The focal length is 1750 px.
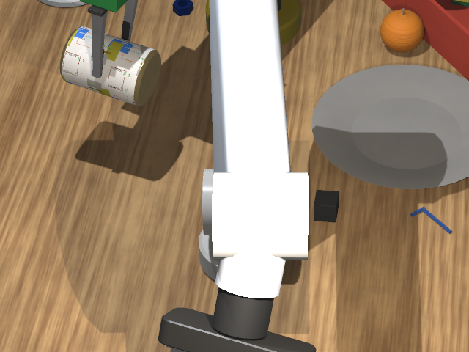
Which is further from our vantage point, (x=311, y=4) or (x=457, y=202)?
(x=311, y=4)

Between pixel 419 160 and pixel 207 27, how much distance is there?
1.319ft

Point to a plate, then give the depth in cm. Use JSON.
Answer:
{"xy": [396, 126], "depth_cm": 235.4}

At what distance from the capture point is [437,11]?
2.433 meters

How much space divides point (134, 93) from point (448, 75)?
48.2cm

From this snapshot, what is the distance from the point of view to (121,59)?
7.125ft

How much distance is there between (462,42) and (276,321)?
1.761ft

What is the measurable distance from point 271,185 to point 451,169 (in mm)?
726

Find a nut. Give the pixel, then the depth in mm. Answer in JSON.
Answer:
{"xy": [182, 7], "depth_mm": 2543}

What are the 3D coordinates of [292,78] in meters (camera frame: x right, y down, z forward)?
(0.081, -0.135, 2.439)

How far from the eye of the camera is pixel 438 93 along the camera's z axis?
2.395 m

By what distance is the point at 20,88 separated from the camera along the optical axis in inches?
95.97

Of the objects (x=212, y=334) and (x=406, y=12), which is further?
(x=406, y=12)

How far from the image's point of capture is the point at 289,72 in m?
2.449

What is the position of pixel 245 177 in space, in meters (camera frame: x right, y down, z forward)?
(0.010, 0.002, 1.605)

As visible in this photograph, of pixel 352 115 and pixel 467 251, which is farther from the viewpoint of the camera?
pixel 352 115

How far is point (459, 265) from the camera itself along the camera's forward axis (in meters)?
2.164

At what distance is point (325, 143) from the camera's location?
2.314m

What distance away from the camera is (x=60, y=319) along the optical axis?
2113 millimetres
